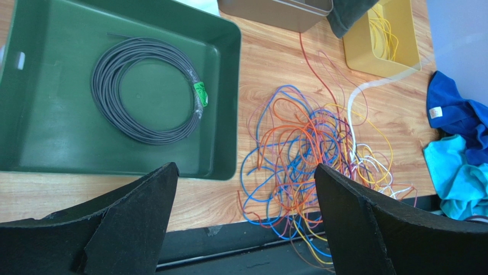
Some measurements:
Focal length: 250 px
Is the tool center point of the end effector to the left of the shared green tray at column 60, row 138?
no

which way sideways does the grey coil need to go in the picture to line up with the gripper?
right

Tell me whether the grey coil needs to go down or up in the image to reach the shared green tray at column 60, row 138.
down

